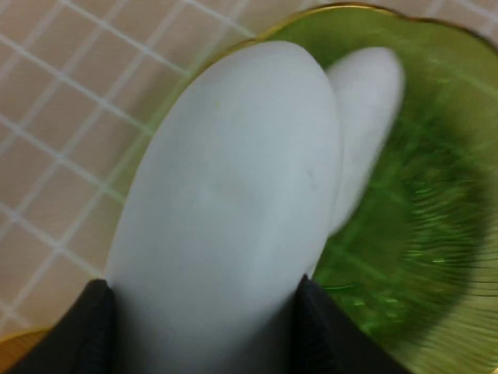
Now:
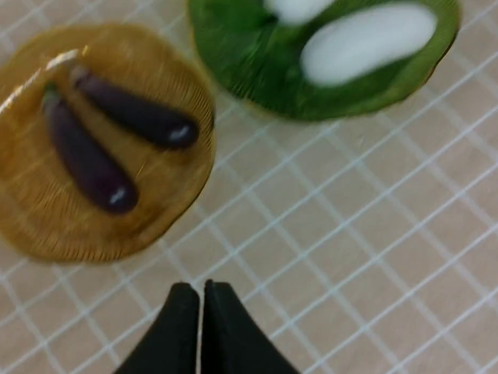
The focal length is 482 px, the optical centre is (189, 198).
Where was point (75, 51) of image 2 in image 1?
out of view
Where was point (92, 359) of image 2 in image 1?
out of view
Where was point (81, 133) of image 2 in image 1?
out of view
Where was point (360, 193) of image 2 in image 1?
out of view
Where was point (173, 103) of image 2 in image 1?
out of view
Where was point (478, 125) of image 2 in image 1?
out of view
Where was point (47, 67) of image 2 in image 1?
out of view
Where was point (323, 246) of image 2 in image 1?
out of view
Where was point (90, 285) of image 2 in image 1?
out of view
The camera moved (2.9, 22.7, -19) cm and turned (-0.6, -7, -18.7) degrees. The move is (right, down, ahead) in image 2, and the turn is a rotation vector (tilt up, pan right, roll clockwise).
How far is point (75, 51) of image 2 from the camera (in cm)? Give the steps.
In image 1: out of view, so can't triangulate
Depth by eye ≈ 48.8 cm
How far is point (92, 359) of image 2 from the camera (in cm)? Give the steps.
In image 1: out of view, so can't triangulate
Depth by eye ≈ 43.5 cm
